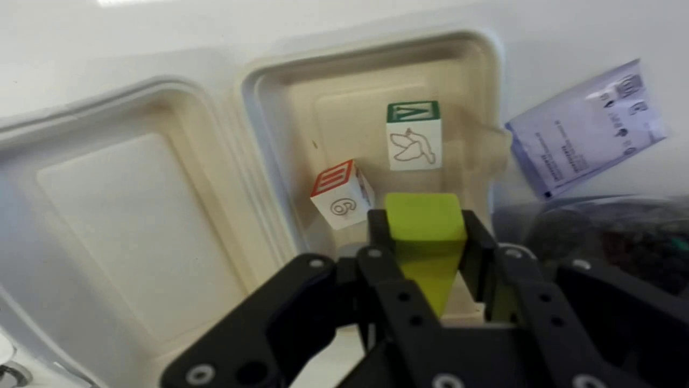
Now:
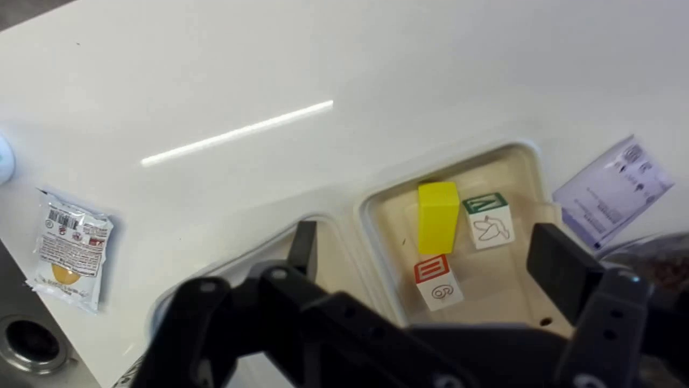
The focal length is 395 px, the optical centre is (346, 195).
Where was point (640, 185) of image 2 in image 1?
[624, 130]
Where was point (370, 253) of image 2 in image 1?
[255, 148]
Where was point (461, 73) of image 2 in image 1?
out of view
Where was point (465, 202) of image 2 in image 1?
[390, 106]
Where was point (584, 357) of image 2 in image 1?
on the gripper
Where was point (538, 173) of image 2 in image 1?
[493, 83]
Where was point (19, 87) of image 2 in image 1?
out of view
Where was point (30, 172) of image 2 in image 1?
out of view
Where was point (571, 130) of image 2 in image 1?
[560, 31]
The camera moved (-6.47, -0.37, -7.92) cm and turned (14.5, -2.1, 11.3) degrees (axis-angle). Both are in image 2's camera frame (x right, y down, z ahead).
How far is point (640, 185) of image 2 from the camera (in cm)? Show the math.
In image 1: (624, 130)
Lens distortion: small
With the camera's turn undone = (624, 130) rotated by (-14.5, 2.1, -11.3) degrees = (630, 175)
Disparity in x = 630 - 640 = -10 px
Pixels from centre = 630 - 346 = 284 px
Depth = (focal length * move right - pixels from centre * move ahead) / disparity = (395 * (-6.47) - 284 * (-7.92)) / (-10) = (-2555.65 - (-2249.28)) / (-10) = -306.37 / (-10) = 30.6 cm
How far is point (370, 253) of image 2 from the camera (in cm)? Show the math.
In image 1: (255, 148)
Lens distortion: small
With the camera's turn undone = (255, 148) rotated by (-14.5, 2.1, -11.3) degrees = (272, 265)
Disparity in x = 272 - 370 = -98 px
Pixels from centre = 272 - 346 = -74 px
Depth = (focal length * move right - pixels from centre * move ahead) / disparity = (395 * (-6.47) - (-74) * (-7.92)) / (-98) = (-2555.65 - 586.08) / (-98) = -3141.73 / (-98) = 32.1 cm
